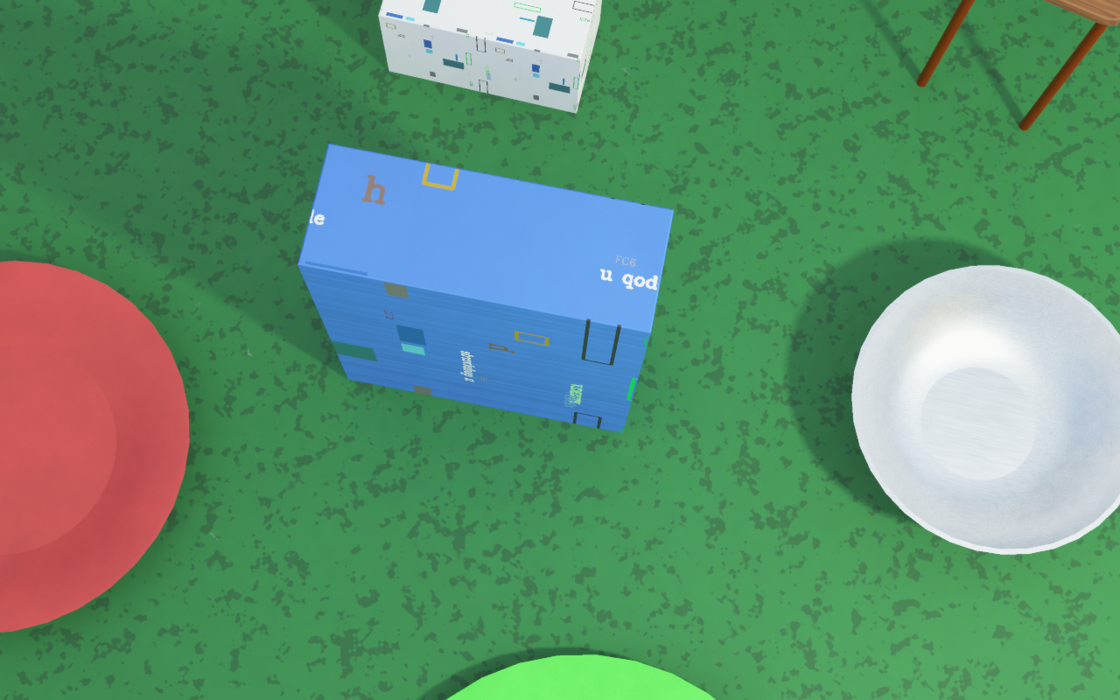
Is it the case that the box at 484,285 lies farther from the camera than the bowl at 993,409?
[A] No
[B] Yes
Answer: [A]
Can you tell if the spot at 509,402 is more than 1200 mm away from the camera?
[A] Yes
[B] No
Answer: [B]
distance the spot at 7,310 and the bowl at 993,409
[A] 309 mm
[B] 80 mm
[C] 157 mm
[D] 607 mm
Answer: [D]
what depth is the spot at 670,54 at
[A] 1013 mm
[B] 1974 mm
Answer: [A]
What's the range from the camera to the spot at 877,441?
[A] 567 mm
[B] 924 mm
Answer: [B]
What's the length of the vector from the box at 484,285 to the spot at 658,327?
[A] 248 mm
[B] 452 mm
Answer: [A]
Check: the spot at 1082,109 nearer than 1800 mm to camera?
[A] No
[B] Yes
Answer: [B]
